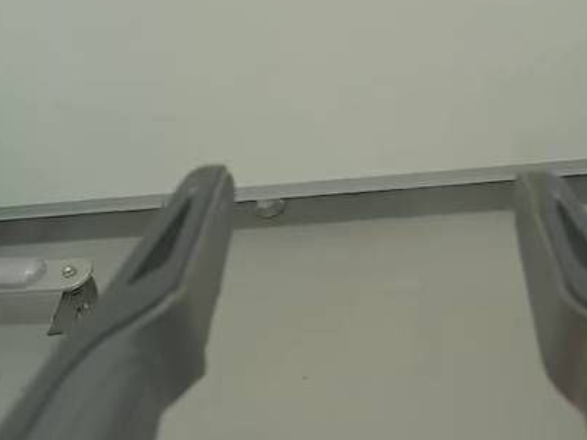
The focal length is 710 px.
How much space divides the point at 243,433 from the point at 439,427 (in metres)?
0.18

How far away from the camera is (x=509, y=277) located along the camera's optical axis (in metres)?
0.74

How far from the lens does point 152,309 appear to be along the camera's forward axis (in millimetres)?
86

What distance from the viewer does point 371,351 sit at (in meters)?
0.72

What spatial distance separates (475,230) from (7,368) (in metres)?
0.54

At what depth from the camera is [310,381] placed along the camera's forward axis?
71.3cm

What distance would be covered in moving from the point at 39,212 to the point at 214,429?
39.8cm

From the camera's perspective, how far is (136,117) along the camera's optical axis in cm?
80.8

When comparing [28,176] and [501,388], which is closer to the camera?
[501,388]

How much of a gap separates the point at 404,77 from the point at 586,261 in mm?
647

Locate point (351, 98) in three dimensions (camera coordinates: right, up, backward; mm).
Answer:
(63, 128, -743)

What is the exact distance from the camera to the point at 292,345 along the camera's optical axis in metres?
0.75

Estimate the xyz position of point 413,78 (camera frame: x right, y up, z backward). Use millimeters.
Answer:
(125, 145, -715)

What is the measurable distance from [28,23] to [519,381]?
611 mm

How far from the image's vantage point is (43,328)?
86.3 centimetres

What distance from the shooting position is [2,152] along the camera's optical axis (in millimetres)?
874

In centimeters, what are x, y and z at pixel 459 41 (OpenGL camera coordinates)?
(16.6, 17.6, -67.8)

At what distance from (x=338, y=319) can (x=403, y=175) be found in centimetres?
17.6

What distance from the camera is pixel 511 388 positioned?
25.53 inches
